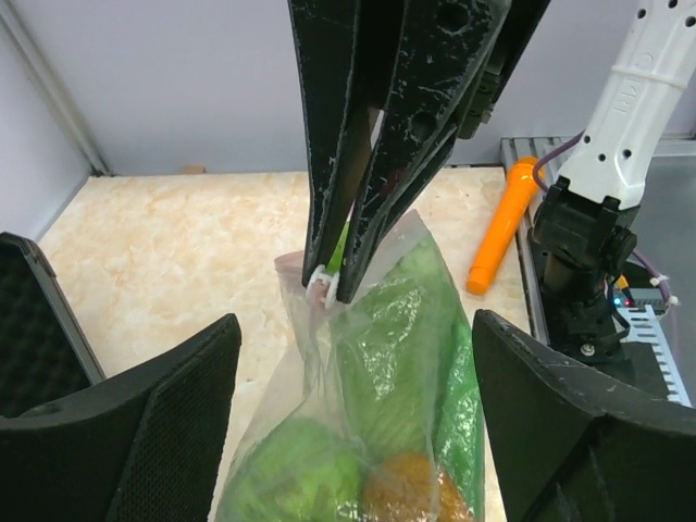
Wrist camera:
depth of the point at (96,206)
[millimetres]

777 mm

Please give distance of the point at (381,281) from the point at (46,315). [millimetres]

383 mm

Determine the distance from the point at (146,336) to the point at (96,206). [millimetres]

320 mm

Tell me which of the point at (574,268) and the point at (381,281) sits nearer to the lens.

the point at (381,281)

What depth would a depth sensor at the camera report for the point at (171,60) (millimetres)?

735 mm

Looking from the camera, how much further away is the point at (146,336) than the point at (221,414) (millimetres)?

447 mm

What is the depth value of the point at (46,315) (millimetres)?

447 mm

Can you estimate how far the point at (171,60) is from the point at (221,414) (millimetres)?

743 mm

